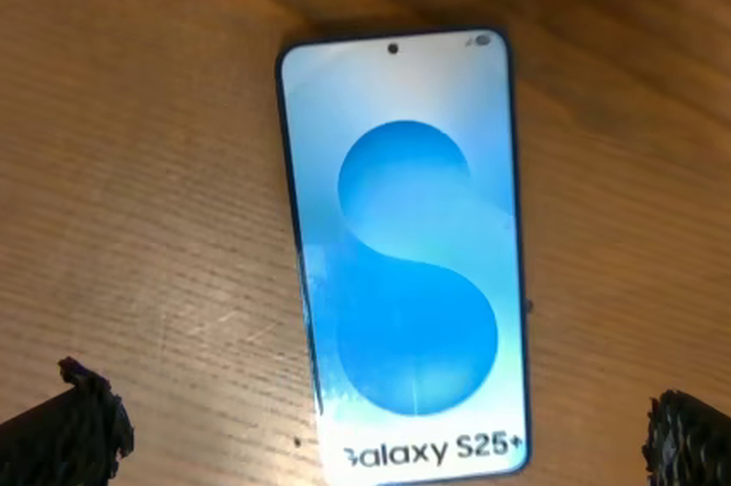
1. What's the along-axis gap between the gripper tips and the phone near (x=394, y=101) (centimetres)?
about 10.5 centimetres
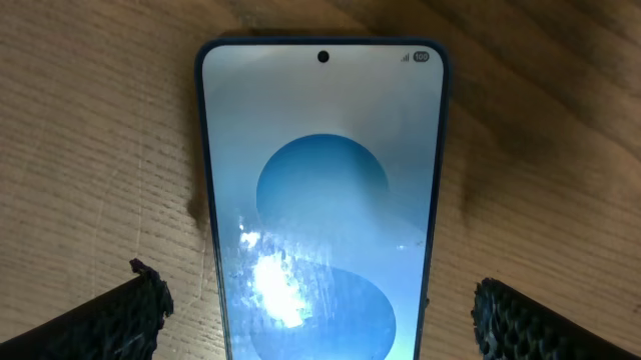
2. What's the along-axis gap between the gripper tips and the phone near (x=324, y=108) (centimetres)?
about 2.8 centimetres
